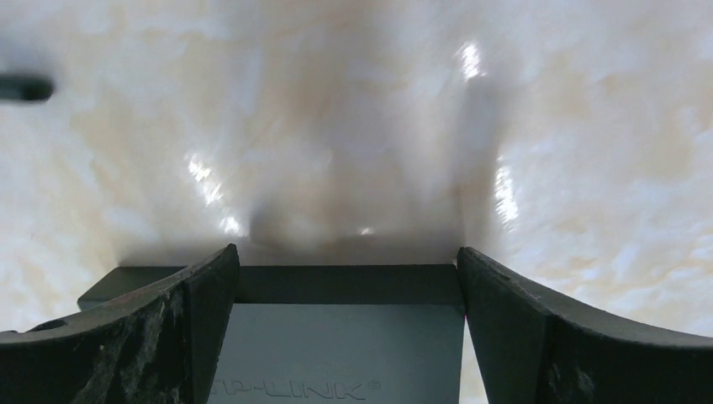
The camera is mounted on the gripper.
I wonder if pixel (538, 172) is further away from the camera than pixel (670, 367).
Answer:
yes
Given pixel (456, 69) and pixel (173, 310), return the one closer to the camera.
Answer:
pixel (173, 310)
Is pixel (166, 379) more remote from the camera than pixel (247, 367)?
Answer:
no
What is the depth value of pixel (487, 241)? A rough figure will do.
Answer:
147 mm
